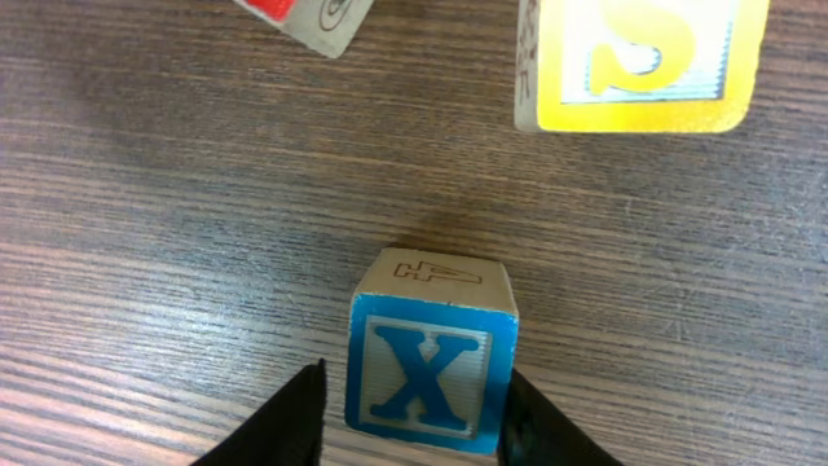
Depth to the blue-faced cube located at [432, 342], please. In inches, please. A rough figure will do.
3 inches
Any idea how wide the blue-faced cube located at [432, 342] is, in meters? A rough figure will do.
0.03 meters
